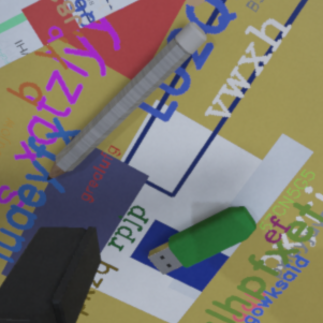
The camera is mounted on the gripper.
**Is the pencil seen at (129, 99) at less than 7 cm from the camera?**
No.

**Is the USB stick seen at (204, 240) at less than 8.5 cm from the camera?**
No.

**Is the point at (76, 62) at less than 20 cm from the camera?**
Yes.

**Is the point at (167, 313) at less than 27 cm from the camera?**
Yes.

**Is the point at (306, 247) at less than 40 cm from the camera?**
Yes.

